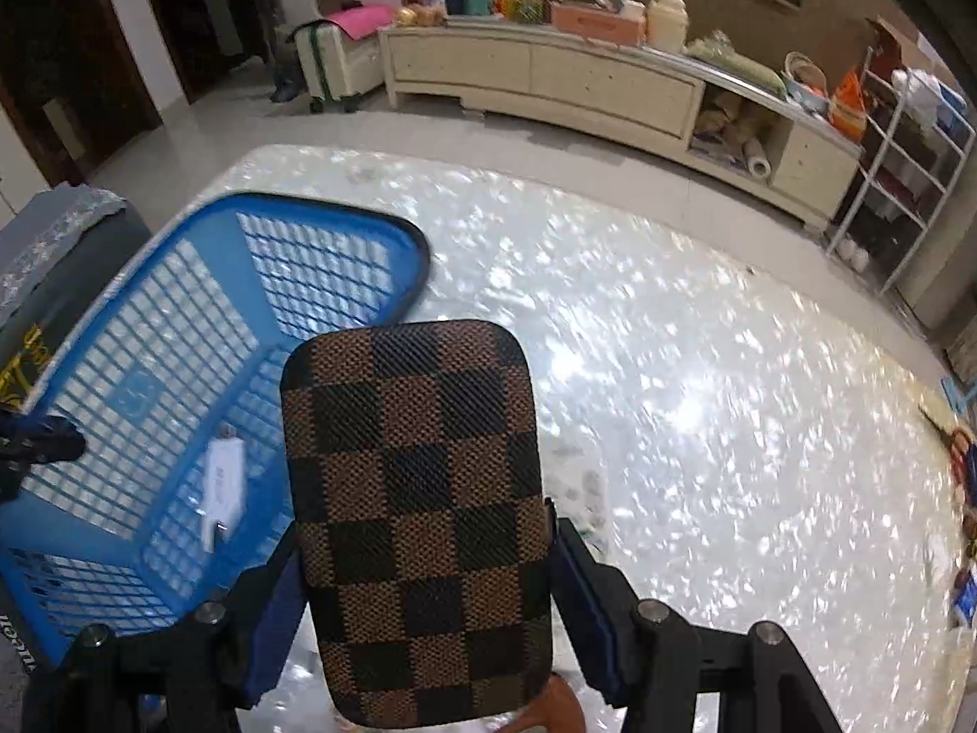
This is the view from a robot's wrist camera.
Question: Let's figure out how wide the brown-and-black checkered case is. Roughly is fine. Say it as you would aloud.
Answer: Six centimetres

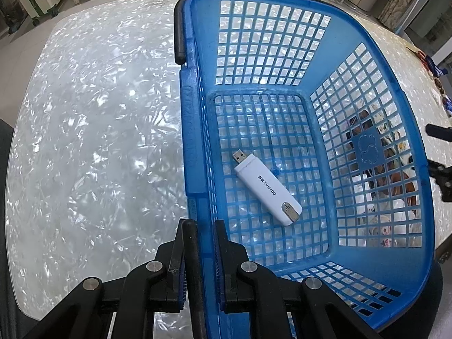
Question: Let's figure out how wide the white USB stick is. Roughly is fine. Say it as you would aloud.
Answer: Three centimetres

